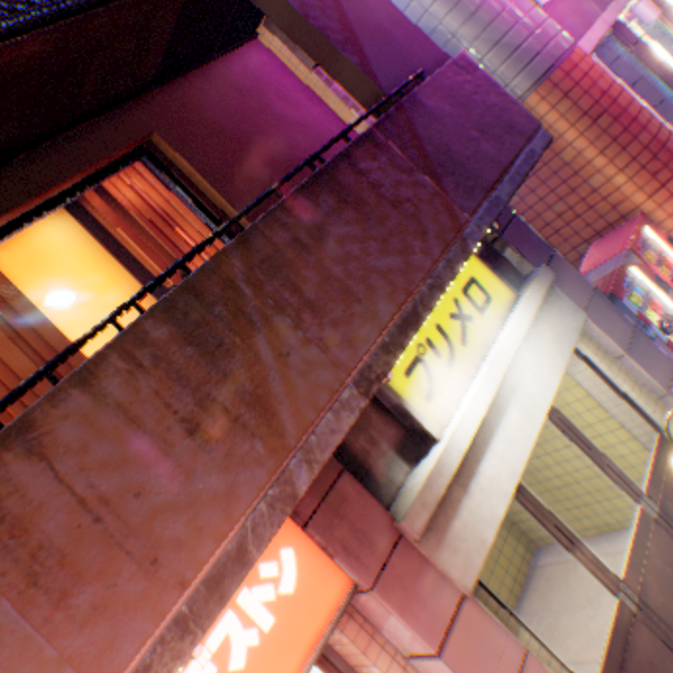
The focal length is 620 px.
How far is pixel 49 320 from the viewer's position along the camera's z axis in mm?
4516

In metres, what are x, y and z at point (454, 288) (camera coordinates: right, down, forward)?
(1.04, -0.47, 6.03)

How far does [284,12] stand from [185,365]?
378 cm

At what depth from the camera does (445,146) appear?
5.28 m

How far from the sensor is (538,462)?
27.7 ft

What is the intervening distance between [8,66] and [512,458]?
4760 mm

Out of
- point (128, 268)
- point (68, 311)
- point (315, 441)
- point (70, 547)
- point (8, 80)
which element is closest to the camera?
point (70, 547)

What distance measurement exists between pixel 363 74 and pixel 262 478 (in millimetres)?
3816

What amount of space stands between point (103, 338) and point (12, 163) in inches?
62.2

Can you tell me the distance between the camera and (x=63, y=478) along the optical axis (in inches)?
99.9

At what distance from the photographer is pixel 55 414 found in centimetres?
263

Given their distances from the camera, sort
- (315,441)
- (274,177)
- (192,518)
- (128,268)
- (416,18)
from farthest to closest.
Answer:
1. (416,18)
2. (274,177)
3. (128,268)
4. (315,441)
5. (192,518)

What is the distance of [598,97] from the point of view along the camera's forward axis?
9840mm

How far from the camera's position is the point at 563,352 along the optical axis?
640 cm

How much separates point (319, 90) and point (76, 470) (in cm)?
556

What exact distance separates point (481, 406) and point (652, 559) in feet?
7.31

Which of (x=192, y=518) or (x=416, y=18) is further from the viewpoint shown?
(x=416, y=18)

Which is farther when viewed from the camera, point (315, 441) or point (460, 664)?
point (460, 664)

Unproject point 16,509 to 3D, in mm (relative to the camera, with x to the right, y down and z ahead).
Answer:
(-1315, 706, 2385)

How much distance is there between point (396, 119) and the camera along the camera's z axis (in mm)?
5102

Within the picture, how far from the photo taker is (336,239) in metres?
4.10

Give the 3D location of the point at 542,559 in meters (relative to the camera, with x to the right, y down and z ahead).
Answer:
(2.67, 2.99, 9.12)

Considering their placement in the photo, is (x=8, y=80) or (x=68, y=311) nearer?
(x=8, y=80)
